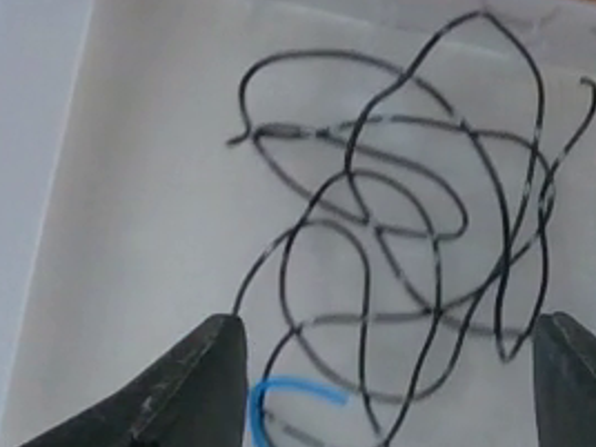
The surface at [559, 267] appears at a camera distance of 23.6 cm.
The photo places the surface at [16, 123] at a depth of 21.9 cm.
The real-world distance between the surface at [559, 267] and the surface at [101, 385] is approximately 11.8 cm.
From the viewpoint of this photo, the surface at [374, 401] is 24.0 cm away.
